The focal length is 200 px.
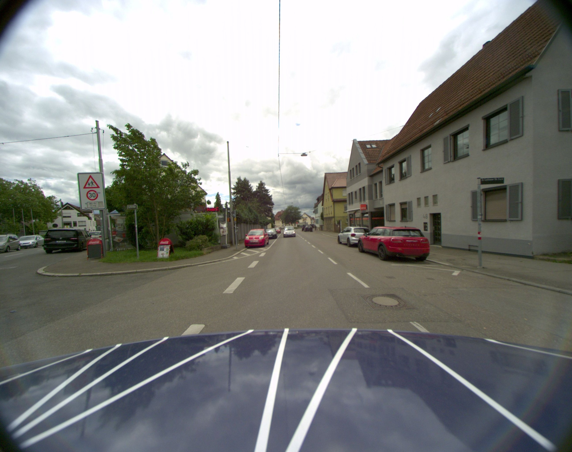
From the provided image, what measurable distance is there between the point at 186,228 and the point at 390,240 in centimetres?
1221

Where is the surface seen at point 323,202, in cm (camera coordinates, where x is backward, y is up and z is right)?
(-4665, 603, 843)

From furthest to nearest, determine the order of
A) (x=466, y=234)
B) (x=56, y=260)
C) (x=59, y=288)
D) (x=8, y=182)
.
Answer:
1. (x=8, y=182)
2. (x=56, y=260)
3. (x=466, y=234)
4. (x=59, y=288)

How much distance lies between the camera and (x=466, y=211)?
9.78 meters

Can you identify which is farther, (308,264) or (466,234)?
(466,234)

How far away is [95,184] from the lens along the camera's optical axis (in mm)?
10675

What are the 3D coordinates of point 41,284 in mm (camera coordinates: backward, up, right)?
(-6920, -1924, -8464)

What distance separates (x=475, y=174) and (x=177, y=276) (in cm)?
1358

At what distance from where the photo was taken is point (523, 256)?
750 cm

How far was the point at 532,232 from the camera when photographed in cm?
720

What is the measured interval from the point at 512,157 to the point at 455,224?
147 inches

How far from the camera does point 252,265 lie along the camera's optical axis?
29.1ft

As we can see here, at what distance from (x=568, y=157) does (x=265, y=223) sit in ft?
121

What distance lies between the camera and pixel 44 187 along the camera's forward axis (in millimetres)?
57228

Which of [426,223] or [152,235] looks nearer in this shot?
[152,235]

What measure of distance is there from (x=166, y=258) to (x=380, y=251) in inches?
395

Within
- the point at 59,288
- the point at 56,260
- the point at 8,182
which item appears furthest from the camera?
the point at 8,182

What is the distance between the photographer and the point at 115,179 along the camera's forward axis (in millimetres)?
9919

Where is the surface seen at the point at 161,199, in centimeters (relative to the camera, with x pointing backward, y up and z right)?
(-1139, 165, -713)

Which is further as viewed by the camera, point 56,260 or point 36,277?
point 56,260

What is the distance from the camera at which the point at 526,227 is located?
24.1 feet

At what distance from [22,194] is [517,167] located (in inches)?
3502

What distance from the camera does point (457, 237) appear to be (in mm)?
10381
